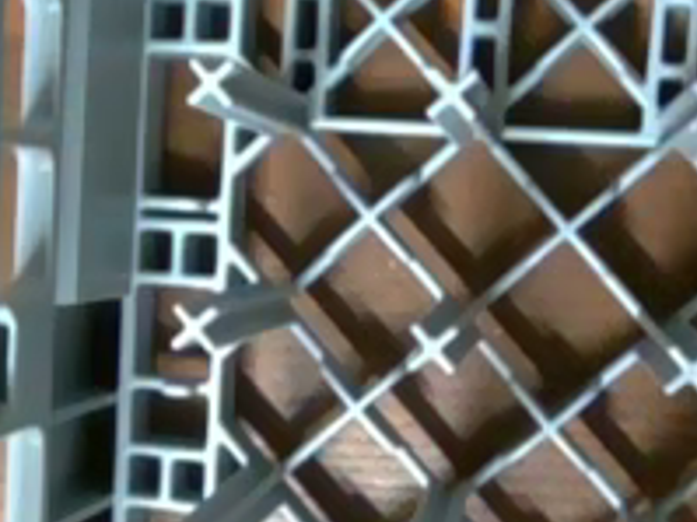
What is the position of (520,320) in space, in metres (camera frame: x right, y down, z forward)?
(0.049, 0.017, 0.328)

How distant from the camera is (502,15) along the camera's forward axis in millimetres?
315

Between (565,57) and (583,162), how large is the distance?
0.029m

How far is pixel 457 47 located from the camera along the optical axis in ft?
1.059

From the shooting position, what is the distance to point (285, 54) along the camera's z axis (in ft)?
1.068

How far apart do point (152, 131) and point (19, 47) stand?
0.173 feet

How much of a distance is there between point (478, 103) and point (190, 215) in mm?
92

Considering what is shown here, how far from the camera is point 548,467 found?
0.329 metres

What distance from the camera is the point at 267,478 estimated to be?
1.052ft

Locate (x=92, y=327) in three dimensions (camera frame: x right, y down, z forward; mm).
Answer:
(-74, 19, 326)

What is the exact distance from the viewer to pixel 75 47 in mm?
294

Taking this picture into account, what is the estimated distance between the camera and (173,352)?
0.342 meters

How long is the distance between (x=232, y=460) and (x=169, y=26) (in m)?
0.130

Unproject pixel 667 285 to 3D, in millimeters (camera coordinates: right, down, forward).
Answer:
(88, 7, 319)

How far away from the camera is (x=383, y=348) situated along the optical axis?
336mm

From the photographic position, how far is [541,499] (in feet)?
1.083
